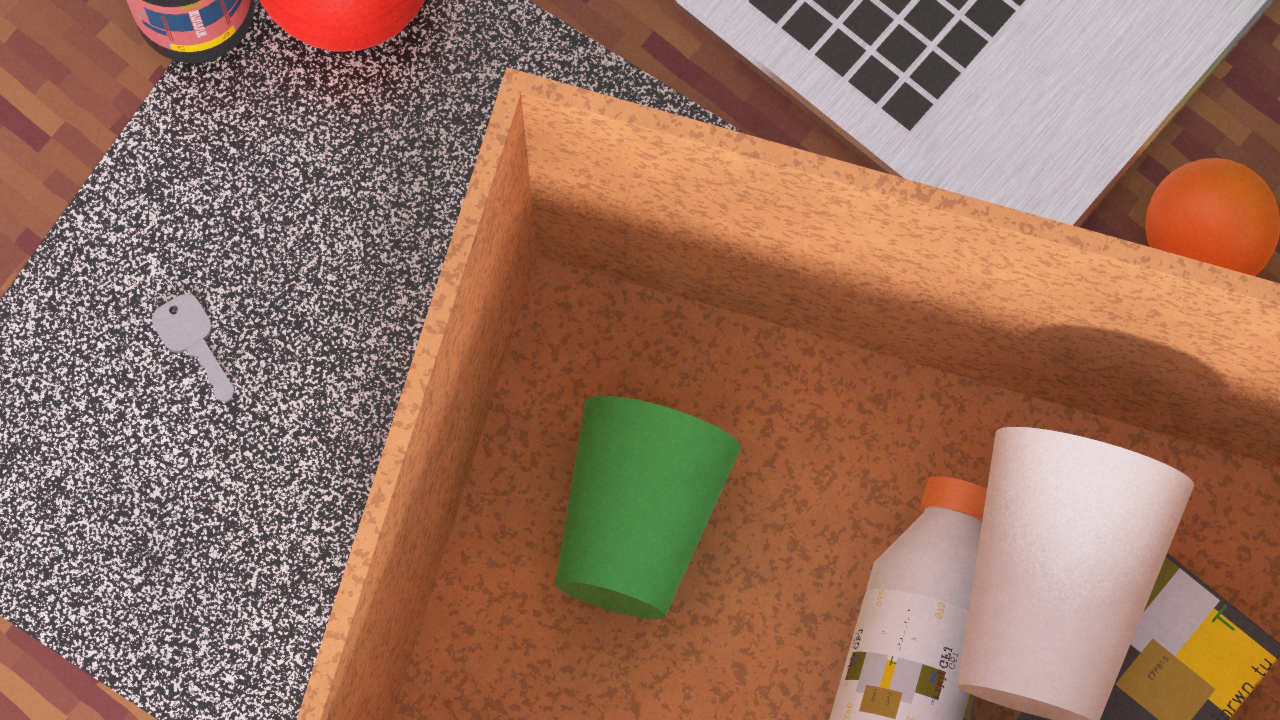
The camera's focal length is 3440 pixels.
The longest measurement of the cup near (639, 503) is around 0.09 m.
The span of the cup near (639, 503) from edge to edge is 0.06 m.
The distance between the lens and the key is 1.48 m.
The camera sees the bottle near (917, 615) at a depth of 1.40 m.
From where the picture was taken, the ball is about 1.44 m away.
